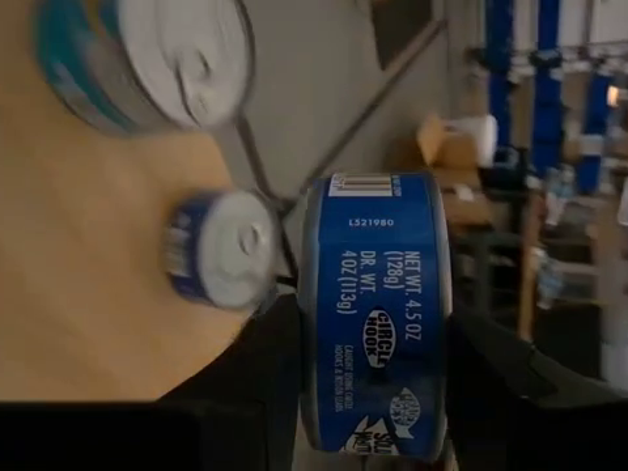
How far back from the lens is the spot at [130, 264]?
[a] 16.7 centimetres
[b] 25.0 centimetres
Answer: [b] 25.0 centimetres
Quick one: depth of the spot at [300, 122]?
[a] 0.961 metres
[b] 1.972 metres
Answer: [b] 1.972 metres
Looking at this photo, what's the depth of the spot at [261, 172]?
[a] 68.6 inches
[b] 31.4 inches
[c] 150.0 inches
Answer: [a] 68.6 inches
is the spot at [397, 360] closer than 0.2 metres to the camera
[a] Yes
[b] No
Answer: [a] Yes
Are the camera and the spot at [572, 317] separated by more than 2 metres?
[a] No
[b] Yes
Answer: [b] Yes
